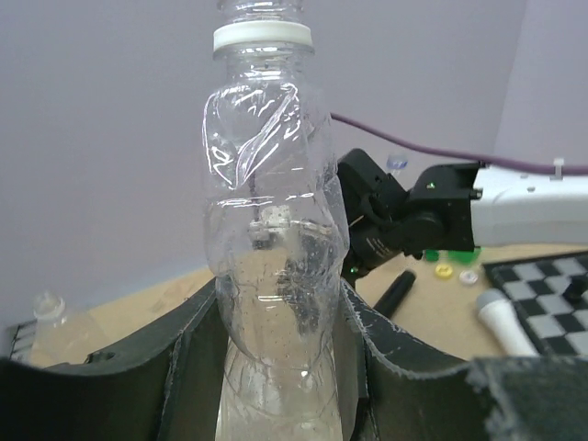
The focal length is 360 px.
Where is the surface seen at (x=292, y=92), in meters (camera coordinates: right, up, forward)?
(-0.002, 0.038, 0.104)

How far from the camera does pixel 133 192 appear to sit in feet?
2.086

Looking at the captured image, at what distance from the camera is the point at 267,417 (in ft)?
0.365

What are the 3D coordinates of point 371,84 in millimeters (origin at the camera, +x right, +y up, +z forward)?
(143, 277, 710)

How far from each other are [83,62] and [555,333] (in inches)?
31.00

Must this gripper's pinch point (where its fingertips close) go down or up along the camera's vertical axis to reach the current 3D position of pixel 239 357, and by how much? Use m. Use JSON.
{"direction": "down", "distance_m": 0.018}

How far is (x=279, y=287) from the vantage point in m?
0.105

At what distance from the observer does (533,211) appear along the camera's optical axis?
276mm

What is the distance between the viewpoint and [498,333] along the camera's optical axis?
52.1 centimetres

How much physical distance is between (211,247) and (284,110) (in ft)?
0.149

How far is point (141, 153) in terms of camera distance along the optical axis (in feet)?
1.991

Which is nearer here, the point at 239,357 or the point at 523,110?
the point at 239,357

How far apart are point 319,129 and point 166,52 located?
1.752 ft

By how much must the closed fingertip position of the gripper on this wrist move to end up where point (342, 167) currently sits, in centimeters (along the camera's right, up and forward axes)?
(4.9, 7.8, 19.9)

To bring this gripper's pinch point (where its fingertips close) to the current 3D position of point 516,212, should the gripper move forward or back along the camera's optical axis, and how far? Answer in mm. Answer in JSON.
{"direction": "forward", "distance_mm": 133}

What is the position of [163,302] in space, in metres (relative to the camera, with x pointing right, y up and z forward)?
(-0.258, -0.151, 0.679)

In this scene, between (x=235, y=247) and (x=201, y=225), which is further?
(x=201, y=225)

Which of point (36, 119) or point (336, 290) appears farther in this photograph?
point (36, 119)

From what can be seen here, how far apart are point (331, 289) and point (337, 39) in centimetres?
63.2

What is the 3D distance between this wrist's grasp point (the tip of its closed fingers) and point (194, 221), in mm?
601

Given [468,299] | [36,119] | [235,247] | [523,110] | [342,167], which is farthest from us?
[523,110]

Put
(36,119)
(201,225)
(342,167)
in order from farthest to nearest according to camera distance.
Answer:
(201,225) > (36,119) > (342,167)

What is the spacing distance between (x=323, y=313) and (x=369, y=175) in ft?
0.853

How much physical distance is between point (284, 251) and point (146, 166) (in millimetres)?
591

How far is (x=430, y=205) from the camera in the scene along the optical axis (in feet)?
1.031

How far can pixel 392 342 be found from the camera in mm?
81

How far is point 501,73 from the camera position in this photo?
2.720 feet
